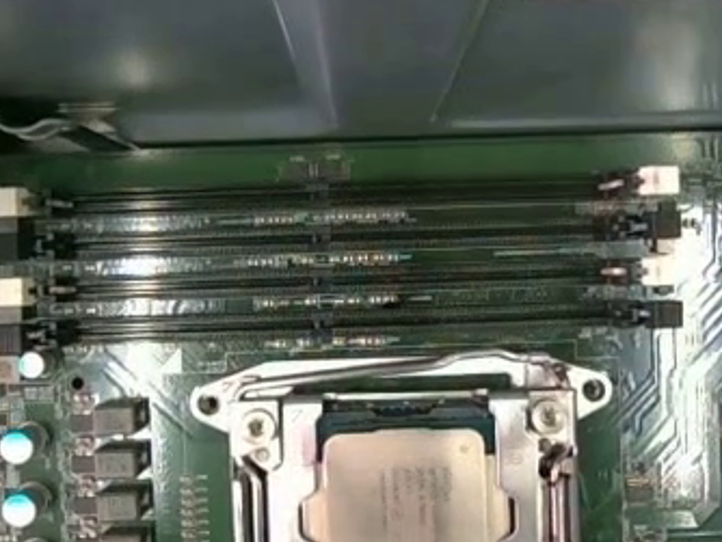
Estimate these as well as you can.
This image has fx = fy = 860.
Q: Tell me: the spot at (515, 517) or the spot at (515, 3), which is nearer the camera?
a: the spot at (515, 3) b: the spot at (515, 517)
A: a
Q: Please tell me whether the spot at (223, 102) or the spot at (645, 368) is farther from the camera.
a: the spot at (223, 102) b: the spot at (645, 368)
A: b
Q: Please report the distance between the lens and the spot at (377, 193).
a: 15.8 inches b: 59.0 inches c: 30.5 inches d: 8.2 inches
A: d
